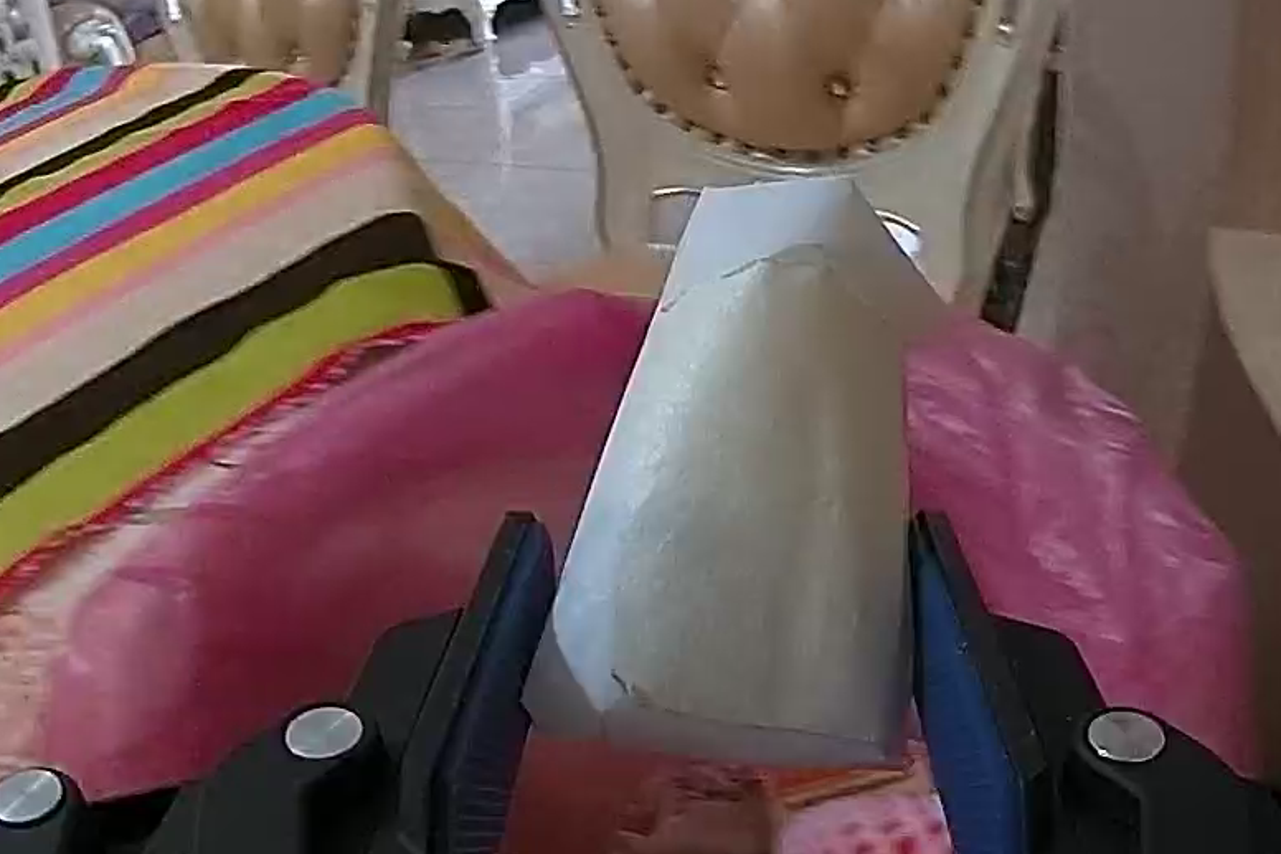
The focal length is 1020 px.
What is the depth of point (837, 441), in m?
0.12
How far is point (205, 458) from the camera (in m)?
0.28
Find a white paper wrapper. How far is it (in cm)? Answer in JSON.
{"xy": [730, 615], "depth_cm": 10.9}
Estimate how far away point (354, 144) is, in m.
0.54
